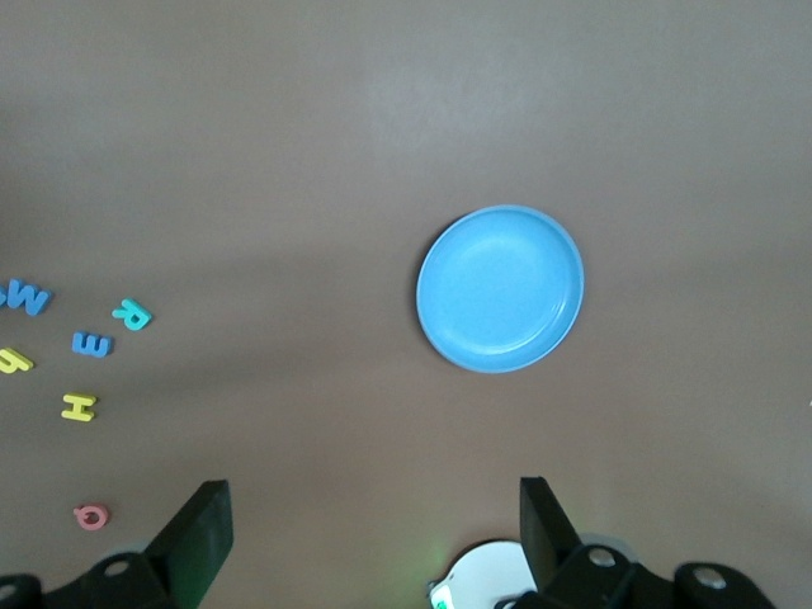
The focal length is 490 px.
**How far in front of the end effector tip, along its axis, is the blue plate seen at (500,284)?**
42.4 cm

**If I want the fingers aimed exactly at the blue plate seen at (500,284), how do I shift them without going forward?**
12.3 cm to the right, then 3.7 cm up

